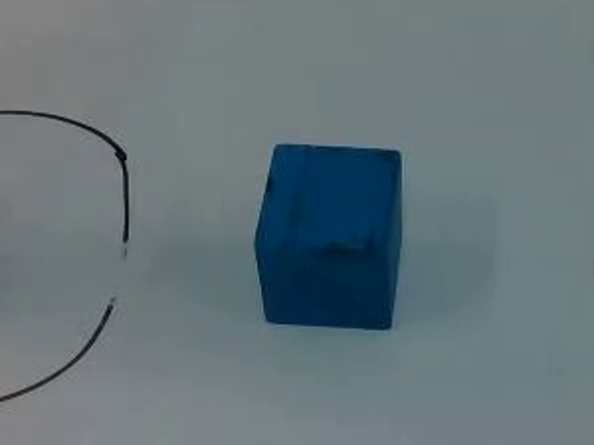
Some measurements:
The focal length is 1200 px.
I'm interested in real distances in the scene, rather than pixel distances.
- the point at x=551, y=408 distance from the point at x=169, y=267: 162 millimeters
- measured depth of the point at x=521, y=267: 465 millimeters
- the point at x=492, y=105 camera depth: 526 millimeters
- the point at x=169, y=267 depth value: 485 millimeters
- estimated depth of the point at x=422, y=333: 450 millimeters
- the point at x=551, y=408 distance from lens: 422 millimeters
- the point at x=137, y=46 distance from viewpoint: 576 millimeters
